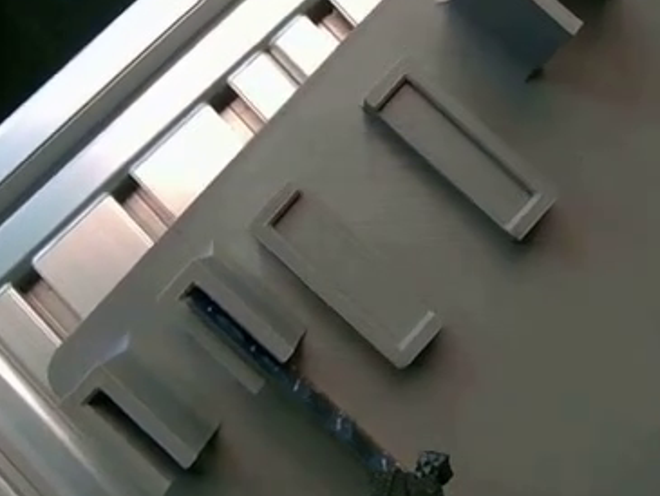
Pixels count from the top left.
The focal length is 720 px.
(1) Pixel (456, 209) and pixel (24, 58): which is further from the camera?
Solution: pixel (24, 58)
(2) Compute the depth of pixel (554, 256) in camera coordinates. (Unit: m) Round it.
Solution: 0.20 m
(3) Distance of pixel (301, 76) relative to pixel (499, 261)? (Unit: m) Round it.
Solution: 0.08 m
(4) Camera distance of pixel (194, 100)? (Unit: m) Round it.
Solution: 0.21 m
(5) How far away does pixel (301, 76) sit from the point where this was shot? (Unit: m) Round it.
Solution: 0.21 m
